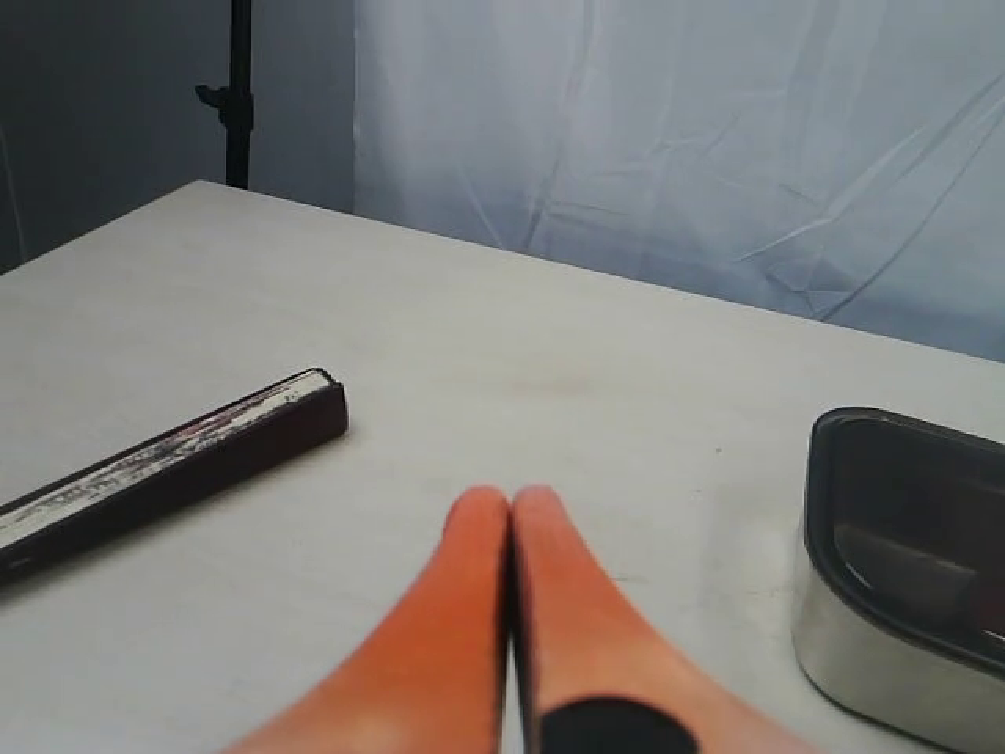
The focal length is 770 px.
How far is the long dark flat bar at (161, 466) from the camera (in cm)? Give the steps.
Physical size ≈ 3.7 cm
Endpoints: (150, 440), (181, 508)
Size in pixels = √((181 - 150)² + (508 - 440)²) = 75 px
Depth = focal length × physical size / size in pixels = 770 × 3.7 / 75 = 38.0 cm
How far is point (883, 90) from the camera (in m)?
0.658
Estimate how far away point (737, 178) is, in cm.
71.8
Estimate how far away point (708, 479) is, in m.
0.464
